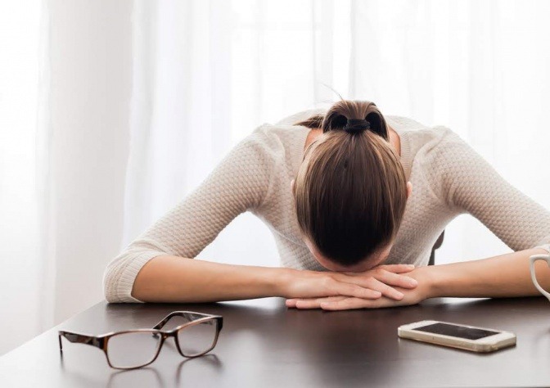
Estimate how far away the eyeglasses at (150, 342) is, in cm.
75.7
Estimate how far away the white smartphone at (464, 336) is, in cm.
73.3
